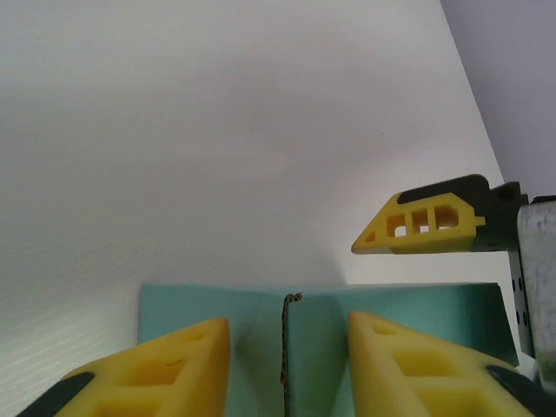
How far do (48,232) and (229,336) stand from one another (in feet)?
0.31

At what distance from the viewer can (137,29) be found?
0.19 meters

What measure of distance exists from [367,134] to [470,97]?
1.276 feet

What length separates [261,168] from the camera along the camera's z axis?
23.0 cm

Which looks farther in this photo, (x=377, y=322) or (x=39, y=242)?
(x=39, y=242)

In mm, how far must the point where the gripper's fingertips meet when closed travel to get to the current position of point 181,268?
97

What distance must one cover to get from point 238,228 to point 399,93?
0.30 meters

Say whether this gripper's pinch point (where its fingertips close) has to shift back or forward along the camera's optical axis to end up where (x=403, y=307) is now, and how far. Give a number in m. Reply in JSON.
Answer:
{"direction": "forward", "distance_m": 0.020}

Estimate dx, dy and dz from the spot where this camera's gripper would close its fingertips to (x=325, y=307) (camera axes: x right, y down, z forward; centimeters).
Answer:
(1.2, -0.7, 0.1)

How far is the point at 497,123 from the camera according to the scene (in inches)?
23.57

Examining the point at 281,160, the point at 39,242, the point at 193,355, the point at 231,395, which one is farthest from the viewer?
the point at 281,160

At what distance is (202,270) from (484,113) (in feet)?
2.07

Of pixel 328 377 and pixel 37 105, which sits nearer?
pixel 328 377

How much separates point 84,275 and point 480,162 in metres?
0.59

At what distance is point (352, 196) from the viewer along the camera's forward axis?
0.29m

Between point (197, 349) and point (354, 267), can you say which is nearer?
point (197, 349)

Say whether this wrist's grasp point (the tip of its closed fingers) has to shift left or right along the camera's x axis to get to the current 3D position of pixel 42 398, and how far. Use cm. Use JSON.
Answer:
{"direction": "left", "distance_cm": 4.2}

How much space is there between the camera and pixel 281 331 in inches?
3.48

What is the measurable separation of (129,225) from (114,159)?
0.03m

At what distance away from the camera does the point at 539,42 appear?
53.8 cm

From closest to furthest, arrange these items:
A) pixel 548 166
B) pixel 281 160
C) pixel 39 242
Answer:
pixel 39 242 < pixel 281 160 < pixel 548 166

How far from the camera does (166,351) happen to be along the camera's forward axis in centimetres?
7.2

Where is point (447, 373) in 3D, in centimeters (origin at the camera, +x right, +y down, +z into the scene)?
(3.4, 3.2, 6.6)

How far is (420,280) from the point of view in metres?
0.34

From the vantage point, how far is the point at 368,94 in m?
0.35

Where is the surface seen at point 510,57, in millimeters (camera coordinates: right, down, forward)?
(396, -254, 568)

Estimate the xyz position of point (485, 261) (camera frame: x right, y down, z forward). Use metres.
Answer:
(0.282, 0.072, 0.454)
